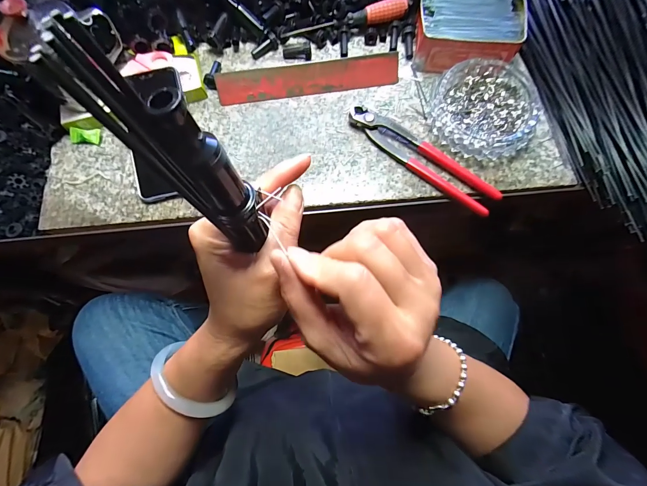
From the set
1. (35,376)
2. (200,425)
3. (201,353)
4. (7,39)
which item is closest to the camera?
(201,353)

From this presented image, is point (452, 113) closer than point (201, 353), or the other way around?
point (201, 353)

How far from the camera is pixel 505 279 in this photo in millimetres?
1032

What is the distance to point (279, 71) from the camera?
38.5cm

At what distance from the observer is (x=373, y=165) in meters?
0.368

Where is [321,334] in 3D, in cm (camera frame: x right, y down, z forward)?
(-0.1, 4.9, 16.4)

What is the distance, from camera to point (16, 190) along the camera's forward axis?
37.5 cm

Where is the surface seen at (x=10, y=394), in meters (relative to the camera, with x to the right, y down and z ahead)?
(-0.960, 0.465, 0.936)

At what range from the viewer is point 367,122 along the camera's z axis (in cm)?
36.7

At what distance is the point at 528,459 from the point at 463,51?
0.427 m

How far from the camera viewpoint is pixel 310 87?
39.6cm

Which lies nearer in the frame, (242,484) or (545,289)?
(242,484)

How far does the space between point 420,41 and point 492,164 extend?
17.5cm

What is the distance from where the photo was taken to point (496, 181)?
35.6 centimetres

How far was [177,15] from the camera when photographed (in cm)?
38.5

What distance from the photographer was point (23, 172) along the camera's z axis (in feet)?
1.243

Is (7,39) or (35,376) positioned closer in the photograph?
(7,39)

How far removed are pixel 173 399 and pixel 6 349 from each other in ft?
3.756

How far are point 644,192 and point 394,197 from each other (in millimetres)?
263

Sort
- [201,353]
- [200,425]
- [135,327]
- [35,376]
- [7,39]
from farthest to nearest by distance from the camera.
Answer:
[35,376] > [135,327] > [7,39] > [200,425] > [201,353]

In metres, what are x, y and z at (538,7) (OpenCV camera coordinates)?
(0.285, -0.311, 0.401)

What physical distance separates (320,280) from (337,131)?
289mm

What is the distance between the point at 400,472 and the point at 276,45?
495 millimetres
